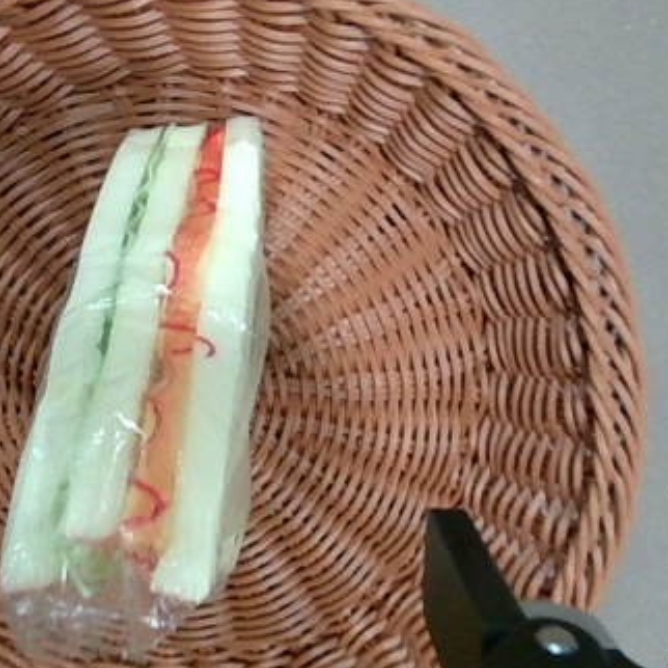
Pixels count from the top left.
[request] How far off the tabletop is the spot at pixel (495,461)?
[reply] Approximately 0.019 metres.
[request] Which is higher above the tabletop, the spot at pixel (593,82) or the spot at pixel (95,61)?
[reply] The spot at pixel (95,61).
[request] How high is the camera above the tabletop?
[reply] Approximately 0.295 metres.
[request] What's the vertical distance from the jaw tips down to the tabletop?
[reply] Approximately 0.140 metres.
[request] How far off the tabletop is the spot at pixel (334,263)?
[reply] Approximately 0.017 metres.
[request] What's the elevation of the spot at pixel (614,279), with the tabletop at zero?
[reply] Approximately 0.057 metres.
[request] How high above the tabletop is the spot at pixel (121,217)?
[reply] Approximately 0.064 metres.
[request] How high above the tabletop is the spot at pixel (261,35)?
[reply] Approximately 0.038 metres.
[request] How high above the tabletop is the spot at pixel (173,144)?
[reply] Approximately 0.042 metres.
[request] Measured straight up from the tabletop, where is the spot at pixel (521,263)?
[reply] Approximately 0.038 metres.
